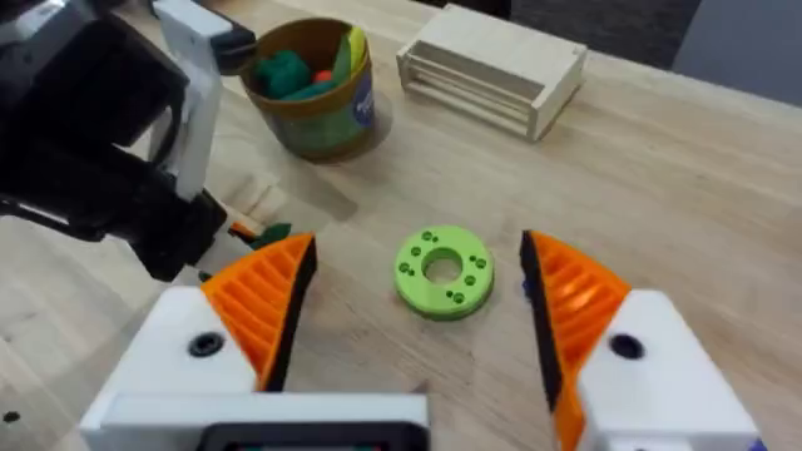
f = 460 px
[INFO] more distant of the green disc / the bucket: the bucket
[INFO] grip width for the green disc: 8.7cm
